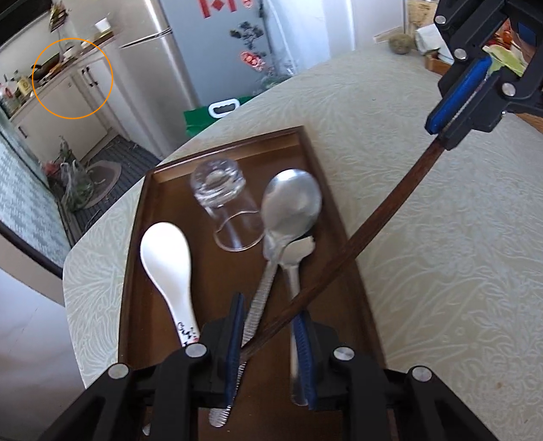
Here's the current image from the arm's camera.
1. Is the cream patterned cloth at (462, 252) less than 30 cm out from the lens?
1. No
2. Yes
2
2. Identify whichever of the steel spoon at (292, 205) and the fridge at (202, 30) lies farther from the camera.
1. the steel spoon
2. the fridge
2
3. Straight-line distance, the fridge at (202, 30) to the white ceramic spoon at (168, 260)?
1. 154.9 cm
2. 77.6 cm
2
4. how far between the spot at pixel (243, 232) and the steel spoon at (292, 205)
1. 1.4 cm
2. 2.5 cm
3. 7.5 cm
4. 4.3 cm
4
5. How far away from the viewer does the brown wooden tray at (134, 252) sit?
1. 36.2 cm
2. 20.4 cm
2
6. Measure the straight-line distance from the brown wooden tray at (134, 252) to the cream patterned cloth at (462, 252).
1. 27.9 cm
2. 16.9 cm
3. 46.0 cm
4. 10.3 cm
1
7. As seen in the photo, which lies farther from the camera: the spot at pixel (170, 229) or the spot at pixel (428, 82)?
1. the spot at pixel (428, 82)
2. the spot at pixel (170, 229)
1
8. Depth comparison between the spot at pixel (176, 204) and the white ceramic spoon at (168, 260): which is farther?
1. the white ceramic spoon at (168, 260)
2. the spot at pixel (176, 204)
2
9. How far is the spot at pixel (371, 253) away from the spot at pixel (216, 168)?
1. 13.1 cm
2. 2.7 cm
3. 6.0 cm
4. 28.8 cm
1
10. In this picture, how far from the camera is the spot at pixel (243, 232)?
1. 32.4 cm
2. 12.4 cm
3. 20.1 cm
3
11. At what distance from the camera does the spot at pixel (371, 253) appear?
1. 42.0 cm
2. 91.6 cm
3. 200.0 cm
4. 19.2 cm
4
